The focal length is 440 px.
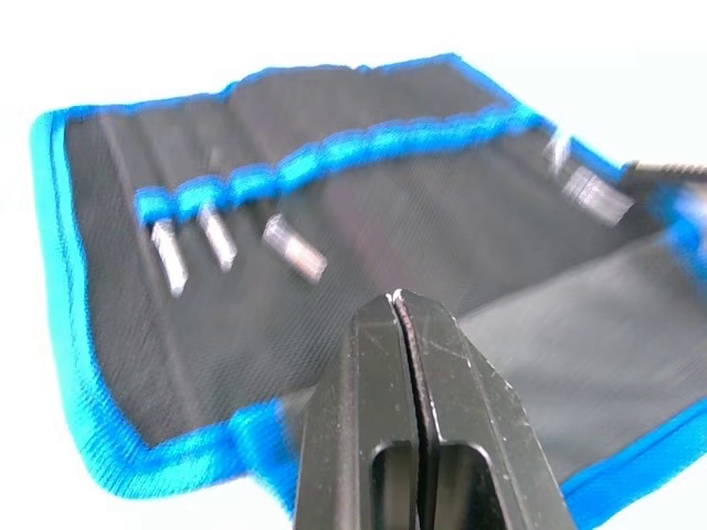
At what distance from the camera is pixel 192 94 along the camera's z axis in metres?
0.210

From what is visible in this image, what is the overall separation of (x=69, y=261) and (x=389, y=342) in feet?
0.355

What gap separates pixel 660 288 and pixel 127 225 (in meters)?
0.182

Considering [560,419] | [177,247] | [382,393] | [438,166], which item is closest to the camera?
[382,393]

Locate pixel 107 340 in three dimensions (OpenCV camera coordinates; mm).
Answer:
(-65, 20, 113)

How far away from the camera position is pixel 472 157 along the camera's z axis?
0.625 ft

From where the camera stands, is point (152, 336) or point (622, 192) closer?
point (152, 336)

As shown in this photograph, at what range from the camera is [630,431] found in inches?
4.43

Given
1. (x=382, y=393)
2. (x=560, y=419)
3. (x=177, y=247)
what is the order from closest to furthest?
(x=382, y=393) < (x=560, y=419) < (x=177, y=247)

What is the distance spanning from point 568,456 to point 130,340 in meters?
0.111

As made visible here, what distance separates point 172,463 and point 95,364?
34 millimetres

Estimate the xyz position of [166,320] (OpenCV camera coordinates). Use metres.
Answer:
(-0.051, 0.016, 0.118)

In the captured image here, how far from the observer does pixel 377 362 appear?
66 mm

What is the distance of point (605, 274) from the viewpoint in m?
0.150

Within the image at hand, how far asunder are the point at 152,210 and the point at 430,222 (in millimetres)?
95

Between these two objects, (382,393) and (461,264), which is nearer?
(382,393)

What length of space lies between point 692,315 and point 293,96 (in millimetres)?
181

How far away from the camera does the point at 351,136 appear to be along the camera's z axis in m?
0.181

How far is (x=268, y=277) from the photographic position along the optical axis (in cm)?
13.1

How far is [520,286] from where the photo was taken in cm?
14.2

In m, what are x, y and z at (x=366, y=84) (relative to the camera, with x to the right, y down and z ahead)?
(0.006, -0.091, 0.221)

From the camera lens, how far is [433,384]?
0.204ft
